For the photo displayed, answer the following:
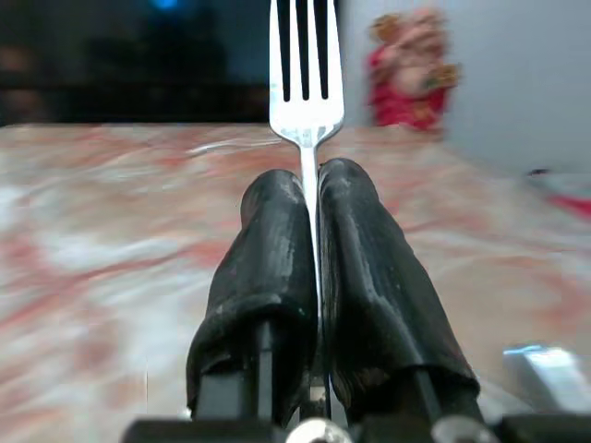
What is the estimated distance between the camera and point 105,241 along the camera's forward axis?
13.60 inches

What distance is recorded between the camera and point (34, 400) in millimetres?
200

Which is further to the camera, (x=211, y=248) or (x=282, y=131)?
(x=211, y=248)

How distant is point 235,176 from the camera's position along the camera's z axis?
497mm

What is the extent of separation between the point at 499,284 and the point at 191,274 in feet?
0.84

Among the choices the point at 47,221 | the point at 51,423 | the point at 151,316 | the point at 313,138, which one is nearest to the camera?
the point at 313,138

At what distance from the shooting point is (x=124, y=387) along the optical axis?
0.21 meters

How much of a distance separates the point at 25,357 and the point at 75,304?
4.9cm

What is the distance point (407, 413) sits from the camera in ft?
0.20

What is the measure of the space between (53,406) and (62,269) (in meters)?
0.14

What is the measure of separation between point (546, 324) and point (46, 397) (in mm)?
323

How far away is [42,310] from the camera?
0.26m

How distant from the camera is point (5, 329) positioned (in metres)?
0.24

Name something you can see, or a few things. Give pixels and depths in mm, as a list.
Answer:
- fork [307, 114]: 110 mm

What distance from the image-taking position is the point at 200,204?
0.42 meters

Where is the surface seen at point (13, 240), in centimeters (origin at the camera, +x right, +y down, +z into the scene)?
(-26.1, 2.2, 34.4)

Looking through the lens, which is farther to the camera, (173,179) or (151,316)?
(173,179)

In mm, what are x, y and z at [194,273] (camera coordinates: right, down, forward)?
(-81, 47, 304)
